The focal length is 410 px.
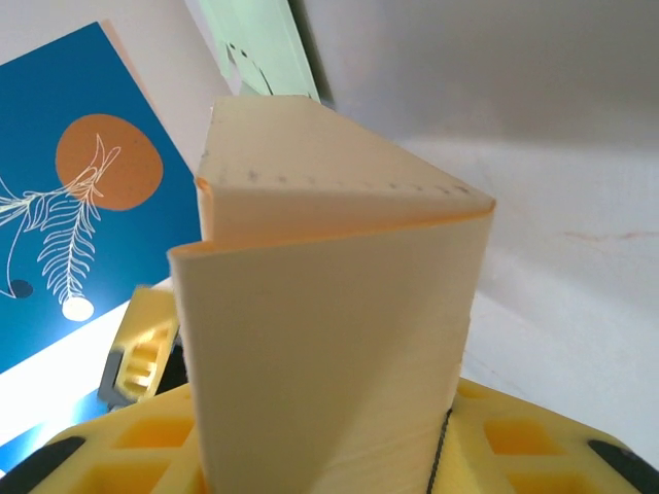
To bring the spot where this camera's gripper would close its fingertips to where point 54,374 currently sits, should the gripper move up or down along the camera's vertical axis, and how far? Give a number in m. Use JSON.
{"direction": "down", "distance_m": 0.203}

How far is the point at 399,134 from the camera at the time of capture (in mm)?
211

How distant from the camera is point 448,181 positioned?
0.06 metres

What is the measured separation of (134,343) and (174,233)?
0.60 metres

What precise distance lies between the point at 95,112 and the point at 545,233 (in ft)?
2.33

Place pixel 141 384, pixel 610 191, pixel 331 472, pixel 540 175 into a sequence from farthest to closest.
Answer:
1. pixel 141 384
2. pixel 540 175
3. pixel 610 191
4. pixel 331 472

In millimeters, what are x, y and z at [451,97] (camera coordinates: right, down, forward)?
(47, -57, 154)

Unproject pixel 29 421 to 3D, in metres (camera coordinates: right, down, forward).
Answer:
(-0.560, 0.328, 0.753)

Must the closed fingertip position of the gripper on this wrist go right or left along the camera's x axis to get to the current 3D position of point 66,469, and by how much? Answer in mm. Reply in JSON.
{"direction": "left", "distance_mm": 37}

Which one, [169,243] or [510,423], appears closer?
[510,423]

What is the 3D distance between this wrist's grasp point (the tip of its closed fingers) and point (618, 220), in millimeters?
95

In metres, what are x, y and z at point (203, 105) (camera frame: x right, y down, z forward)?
(-0.215, -0.245, 0.697)

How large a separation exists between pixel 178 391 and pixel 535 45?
123 mm

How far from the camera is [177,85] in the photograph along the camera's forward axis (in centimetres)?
67.5

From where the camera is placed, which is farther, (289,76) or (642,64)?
(289,76)

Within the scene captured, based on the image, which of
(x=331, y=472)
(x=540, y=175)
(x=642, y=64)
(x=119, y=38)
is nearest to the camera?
(x=331, y=472)

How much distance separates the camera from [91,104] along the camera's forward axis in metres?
0.64

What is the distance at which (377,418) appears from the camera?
0.06 meters

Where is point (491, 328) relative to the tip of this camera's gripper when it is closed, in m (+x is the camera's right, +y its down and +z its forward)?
(0.096, 0.015, 0.145)

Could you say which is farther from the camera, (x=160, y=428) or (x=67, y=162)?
(x=67, y=162)

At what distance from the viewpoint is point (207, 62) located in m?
0.68

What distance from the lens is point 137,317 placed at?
185 mm

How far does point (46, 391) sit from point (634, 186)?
93.0 cm

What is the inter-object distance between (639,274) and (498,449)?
0.09 metres

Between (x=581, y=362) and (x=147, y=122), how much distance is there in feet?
2.30

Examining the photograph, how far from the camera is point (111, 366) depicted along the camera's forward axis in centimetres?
18.8

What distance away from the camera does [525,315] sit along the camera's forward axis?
19.4cm
